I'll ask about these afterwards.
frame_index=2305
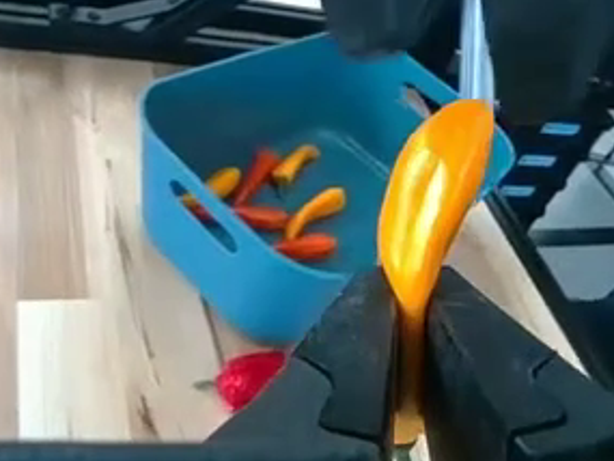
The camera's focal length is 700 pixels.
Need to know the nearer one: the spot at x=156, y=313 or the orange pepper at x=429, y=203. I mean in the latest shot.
The orange pepper at x=429, y=203.
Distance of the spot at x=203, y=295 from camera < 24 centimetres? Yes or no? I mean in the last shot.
No.
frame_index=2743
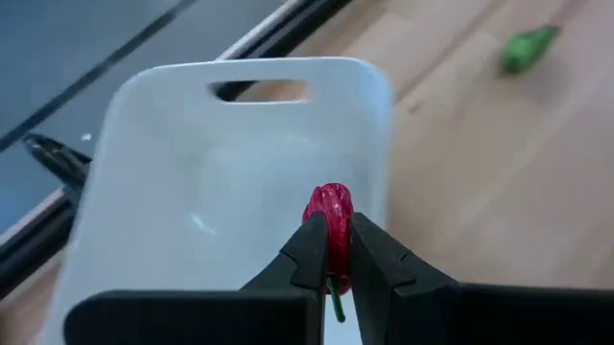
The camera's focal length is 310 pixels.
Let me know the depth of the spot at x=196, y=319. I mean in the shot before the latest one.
36.1 centimetres.
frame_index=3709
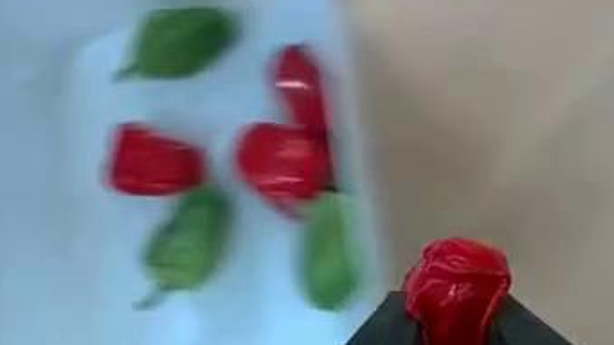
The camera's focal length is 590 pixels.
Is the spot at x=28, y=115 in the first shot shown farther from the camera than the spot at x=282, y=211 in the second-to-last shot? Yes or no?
Yes.
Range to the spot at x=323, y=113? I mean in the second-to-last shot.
18.7 centimetres.
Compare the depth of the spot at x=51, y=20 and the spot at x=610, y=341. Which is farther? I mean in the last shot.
The spot at x=51, y=20.
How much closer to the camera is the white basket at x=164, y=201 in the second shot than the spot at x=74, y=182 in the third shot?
5.2 centimetres.
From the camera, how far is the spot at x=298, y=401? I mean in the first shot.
6.5 centimetres.
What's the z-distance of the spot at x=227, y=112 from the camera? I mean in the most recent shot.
23.3 centimetres.
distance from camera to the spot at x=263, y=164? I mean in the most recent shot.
19.5 centimetres.
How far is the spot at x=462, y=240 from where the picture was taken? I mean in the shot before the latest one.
18.7 centimetres.
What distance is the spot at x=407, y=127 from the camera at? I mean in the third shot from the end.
46.4 centimetres.
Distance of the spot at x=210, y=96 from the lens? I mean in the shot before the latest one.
18.2 centimetres.
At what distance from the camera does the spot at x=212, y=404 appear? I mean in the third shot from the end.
33.2 centimetres.
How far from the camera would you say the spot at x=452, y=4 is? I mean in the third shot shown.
21.4 centimetres.
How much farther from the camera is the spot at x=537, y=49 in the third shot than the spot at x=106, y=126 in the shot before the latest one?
5.0 centimetres.
